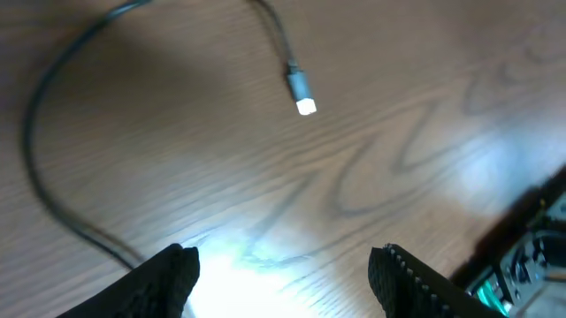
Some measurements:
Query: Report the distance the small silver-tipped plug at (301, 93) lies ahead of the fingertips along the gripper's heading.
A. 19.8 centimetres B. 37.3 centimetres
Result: A
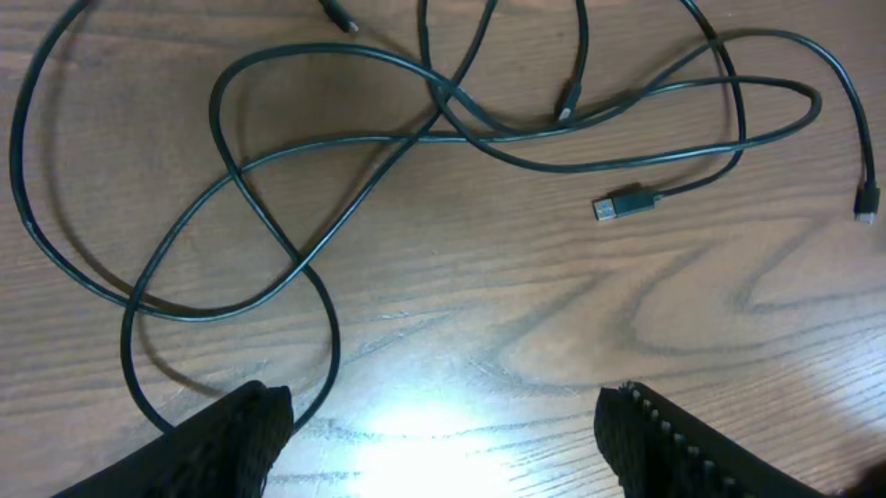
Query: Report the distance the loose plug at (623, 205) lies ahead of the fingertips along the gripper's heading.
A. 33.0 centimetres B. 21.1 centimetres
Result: B
